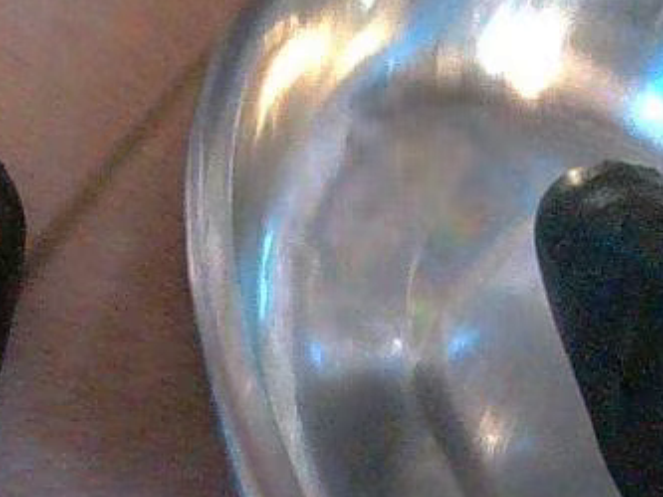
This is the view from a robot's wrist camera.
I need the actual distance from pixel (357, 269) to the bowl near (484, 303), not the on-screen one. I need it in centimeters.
2.3 cm.

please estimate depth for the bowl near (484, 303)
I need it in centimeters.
13.7 cm.

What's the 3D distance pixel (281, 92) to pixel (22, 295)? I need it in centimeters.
5.2 cm.

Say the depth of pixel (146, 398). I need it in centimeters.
10.8 cm.

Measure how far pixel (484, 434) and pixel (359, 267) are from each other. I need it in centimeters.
3.0 cm.

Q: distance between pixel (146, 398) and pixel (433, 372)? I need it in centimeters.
4.3 cm.

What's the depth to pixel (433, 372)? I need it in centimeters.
12.4 cm.

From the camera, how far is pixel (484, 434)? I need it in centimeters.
12.1 cm.

